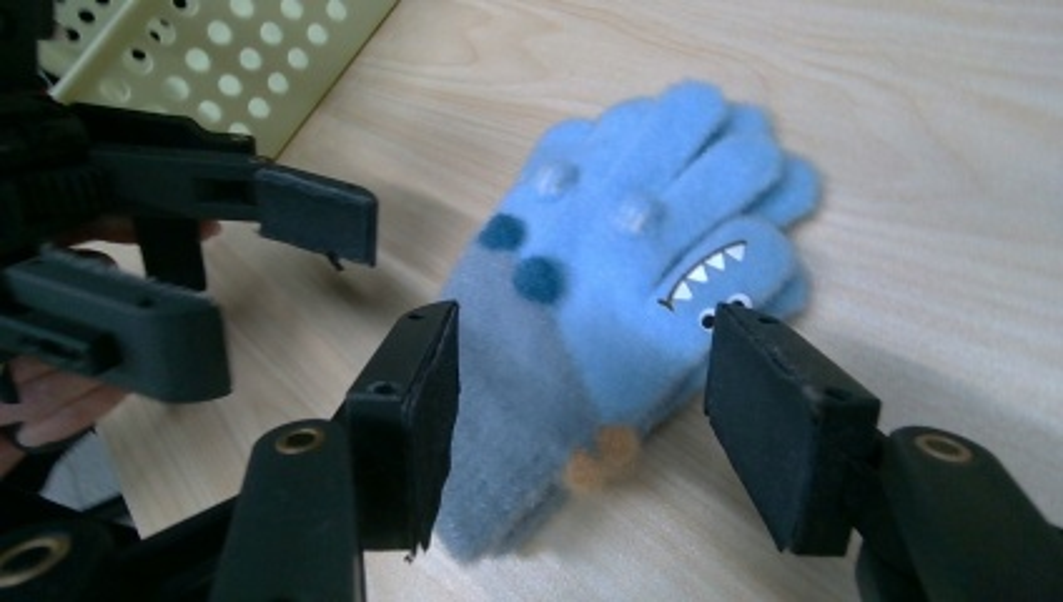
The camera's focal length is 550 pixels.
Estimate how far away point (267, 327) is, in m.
0.23
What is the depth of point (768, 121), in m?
0.15
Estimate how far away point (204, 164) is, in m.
0.16
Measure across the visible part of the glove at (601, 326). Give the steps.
Real size ≈ 7.1 cm
Endpoints: (497, 211), (675, 408)
Size in the image = √((675 - 497)² + (408 - 211)²) = 266 px
